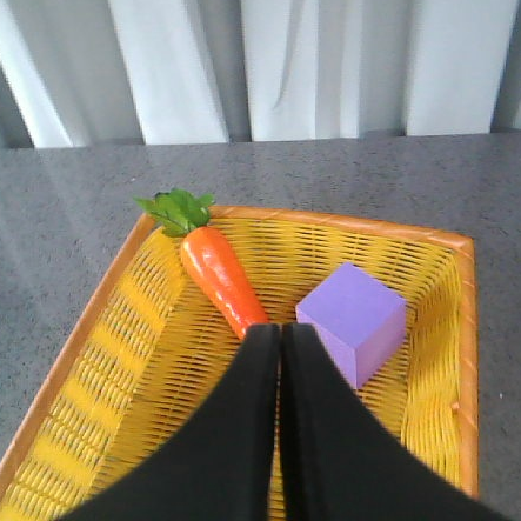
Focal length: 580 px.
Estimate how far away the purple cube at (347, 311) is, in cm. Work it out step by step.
Actual span ≈ 7.8 cm
Edges: (320, 284), (390, 354)
Span in the image = √((390 - 320)² + (354 - 284)²) = 99 px
Depth = focal length · actual span / span in the image = 580 · 7.8 / 99 = 45.7 cm
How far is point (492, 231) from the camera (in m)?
0.573
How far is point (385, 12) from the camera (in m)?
0.589
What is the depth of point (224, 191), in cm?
64.7
